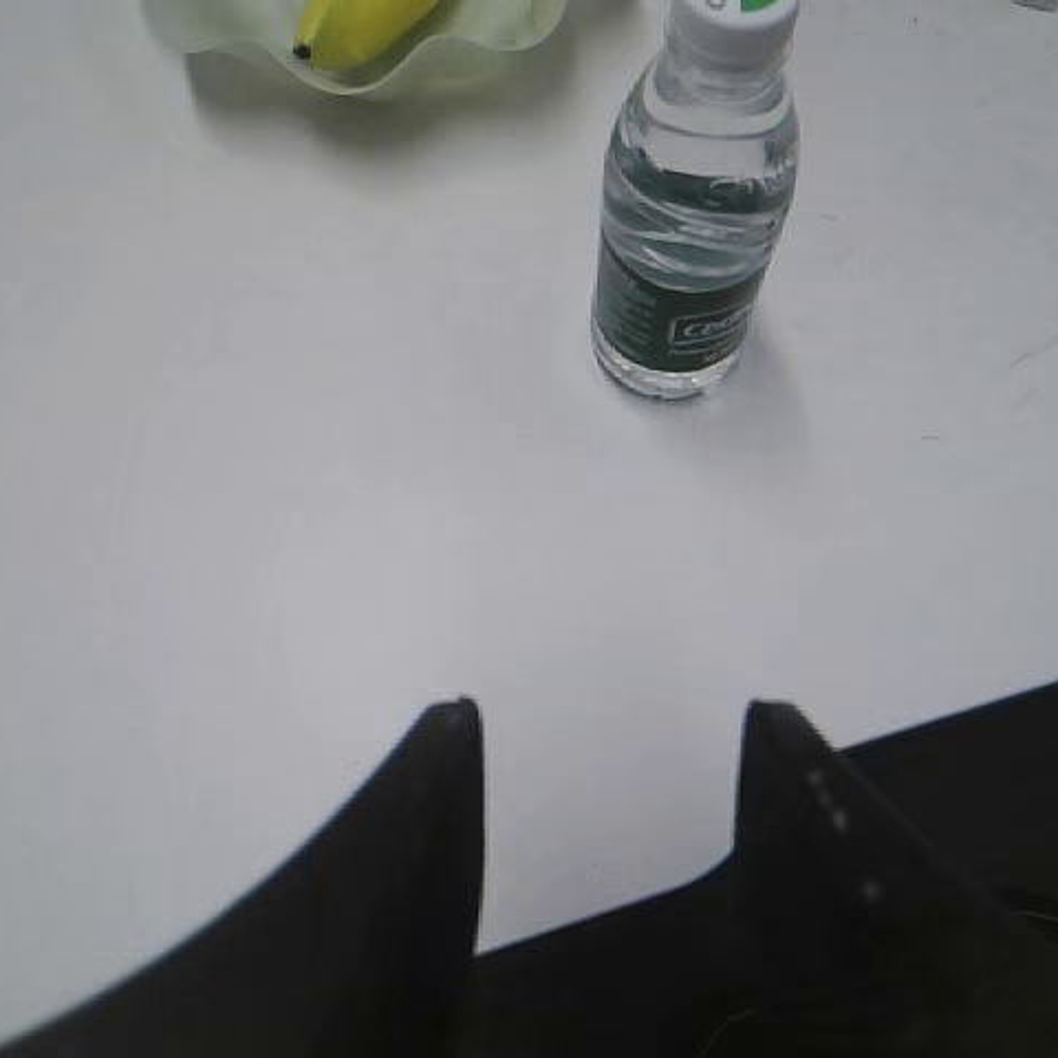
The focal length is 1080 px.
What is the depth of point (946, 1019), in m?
0.064
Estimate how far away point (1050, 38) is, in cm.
49.6
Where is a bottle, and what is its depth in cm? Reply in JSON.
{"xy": [697, 210], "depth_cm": 31.3}
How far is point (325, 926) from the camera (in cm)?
7.5
